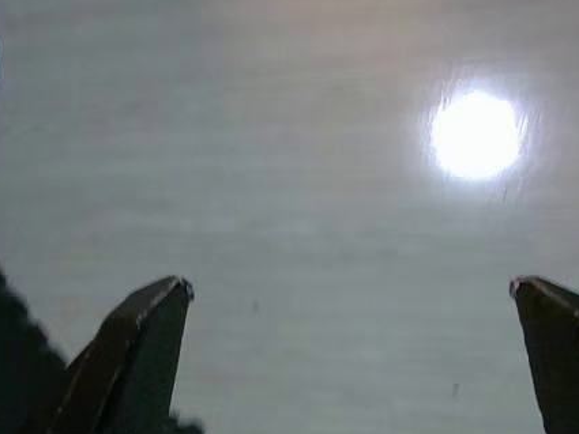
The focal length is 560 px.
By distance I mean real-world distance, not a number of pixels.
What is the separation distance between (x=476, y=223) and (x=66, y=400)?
0.60m

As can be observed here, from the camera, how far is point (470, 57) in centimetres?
53.5

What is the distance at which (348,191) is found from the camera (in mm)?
649

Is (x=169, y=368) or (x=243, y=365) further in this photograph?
(x=243, y=365)

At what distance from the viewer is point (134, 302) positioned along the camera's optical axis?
97 millimetres

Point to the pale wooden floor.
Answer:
(311, 45)

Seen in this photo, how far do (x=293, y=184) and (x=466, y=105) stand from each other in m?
0.22

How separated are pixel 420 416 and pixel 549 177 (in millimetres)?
414

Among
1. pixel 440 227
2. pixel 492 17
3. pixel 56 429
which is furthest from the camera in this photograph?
pixel 440 227

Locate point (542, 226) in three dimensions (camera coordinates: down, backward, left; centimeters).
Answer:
(1.1, -59.8, -27.9)

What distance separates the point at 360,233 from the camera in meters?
0.68

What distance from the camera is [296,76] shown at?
59.2 centimetres

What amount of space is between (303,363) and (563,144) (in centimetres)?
47.6

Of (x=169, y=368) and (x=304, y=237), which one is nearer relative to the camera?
(x=169, y=368)

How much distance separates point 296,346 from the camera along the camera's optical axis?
814 millimetres

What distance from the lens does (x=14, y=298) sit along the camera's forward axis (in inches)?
36.07

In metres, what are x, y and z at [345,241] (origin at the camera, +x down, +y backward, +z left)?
(0.030, -0.690, -0.070)

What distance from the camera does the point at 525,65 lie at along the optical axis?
0.53 meters
